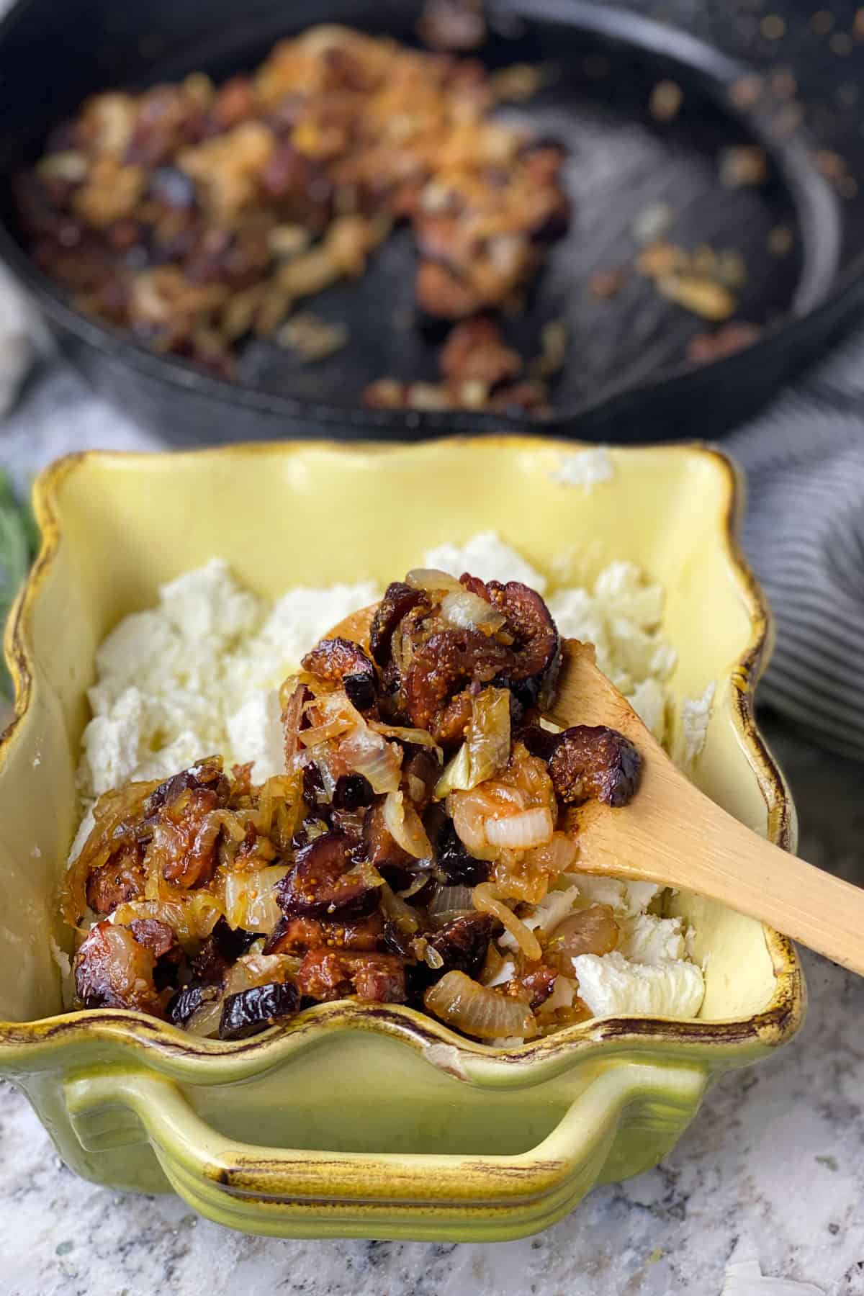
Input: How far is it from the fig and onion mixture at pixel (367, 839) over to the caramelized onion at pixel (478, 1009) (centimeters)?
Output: ~4 cm
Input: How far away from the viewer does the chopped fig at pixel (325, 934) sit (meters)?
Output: ~0.39 m
